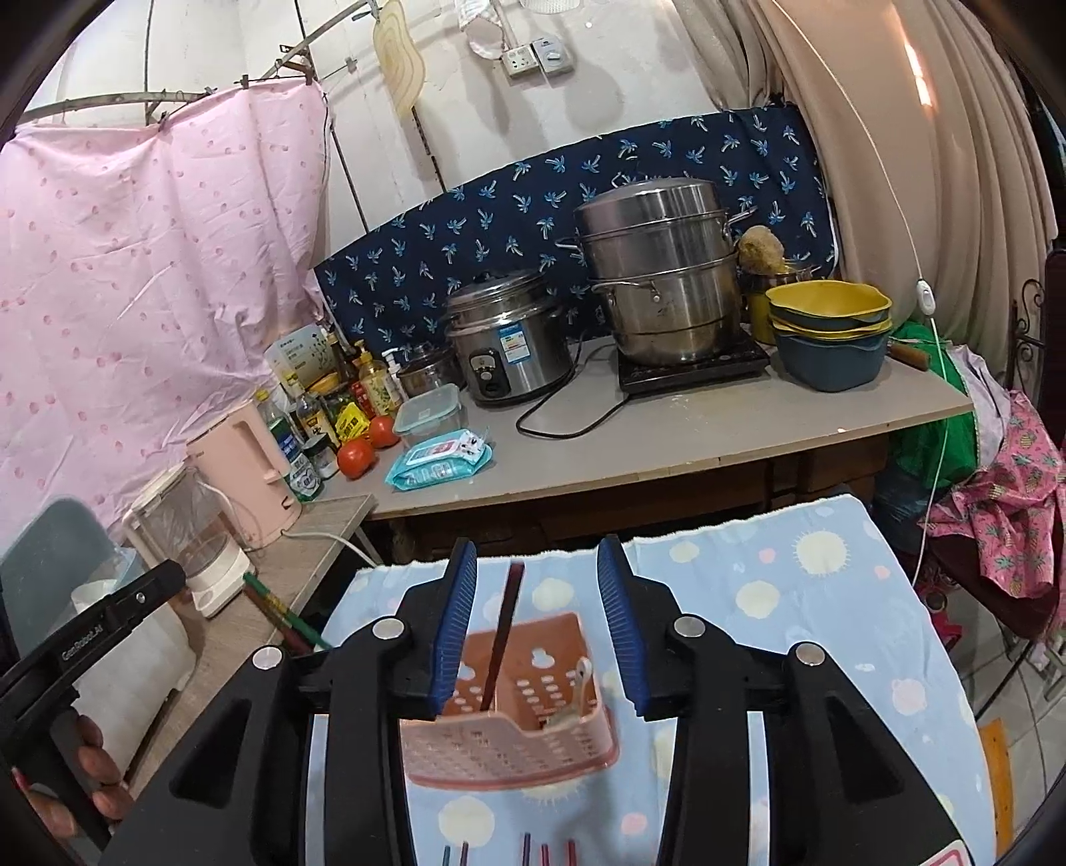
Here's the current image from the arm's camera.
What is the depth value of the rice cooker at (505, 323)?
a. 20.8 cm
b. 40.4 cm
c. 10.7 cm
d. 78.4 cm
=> d
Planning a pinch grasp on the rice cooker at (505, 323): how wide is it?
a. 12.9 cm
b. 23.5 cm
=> b
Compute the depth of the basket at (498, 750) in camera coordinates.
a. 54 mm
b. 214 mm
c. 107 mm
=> b
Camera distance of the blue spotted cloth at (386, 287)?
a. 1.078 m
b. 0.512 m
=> a
